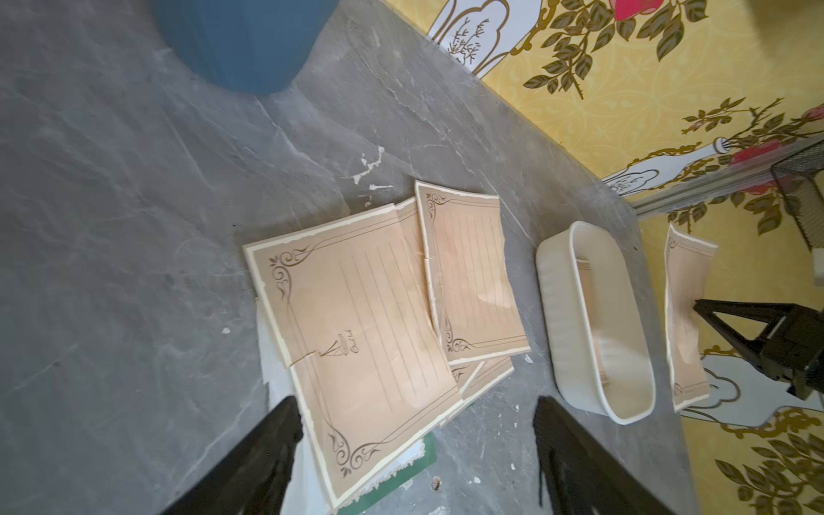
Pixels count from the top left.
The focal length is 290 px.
Viewed through the wrist-mounted camera, the green-edged sheet near [401, 468] is displaced vertically from the gripper's boresight by 0.163 m down.
The forward offset of the green-edged sheet near [401, 468] from the gripper's fingertips along the gripper's axis is 0.069 m.
From the hand's current position, the box near [574, 313] is to the right.
The left/right gap between the gripper fingers and the green-edged sheet near [401, 468] measures 0.010 m to the left.
Moving straight along its axis, the tool tip reaches the level of the box near [574, 313] after 0.217 m.
